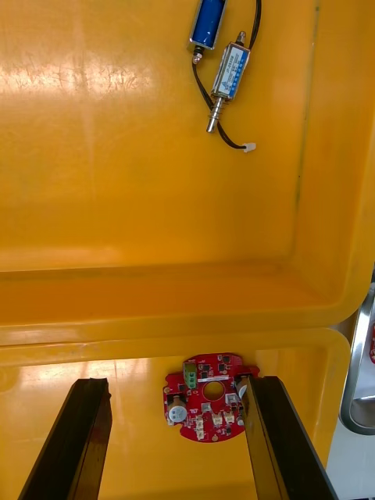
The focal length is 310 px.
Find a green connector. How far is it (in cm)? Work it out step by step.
Pixel: (189, 370)
Endpoints: (190, 363), (190, 388)
Apparent span = 388 - 363 = 25 px
Actual span ≈ 2.2 cm
Distance = focal length · actual span / apparent span = 310 · 2.2 / 25 = 27.3 cm
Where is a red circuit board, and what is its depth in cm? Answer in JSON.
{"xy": [203, 419], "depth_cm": 28.0}
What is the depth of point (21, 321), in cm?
18.1
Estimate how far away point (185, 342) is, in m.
0.192
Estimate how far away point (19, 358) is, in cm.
18.6
